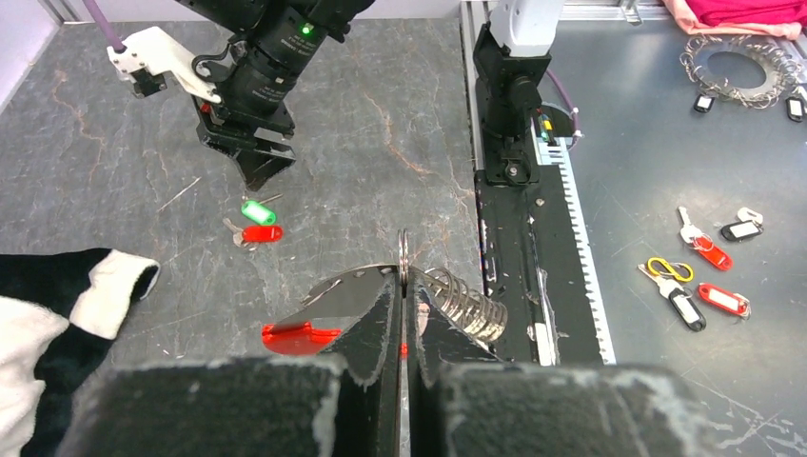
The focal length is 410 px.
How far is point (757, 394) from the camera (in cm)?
40.9
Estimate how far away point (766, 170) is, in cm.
54.7
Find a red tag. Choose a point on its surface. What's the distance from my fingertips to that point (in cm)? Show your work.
Where the fingertips would meet: at (404, 281), depth: about 14.9 cm
Red tag: at (259, 233), depth: about 50.2 cm
Ahead = object depth - fingertip depth = 50.2 - 14.9 = 35.3 cm
Right of the fingertips: about -18.2 cm
Down from the fingertips: about -1.4 cm
Total distance = sqrt(ahead^2 + right^2 + down^2) = sqrt(35.3^2 + (-18.2)^2 + (-1.4)^2) = 39.7 cm
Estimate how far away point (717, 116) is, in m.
0.595
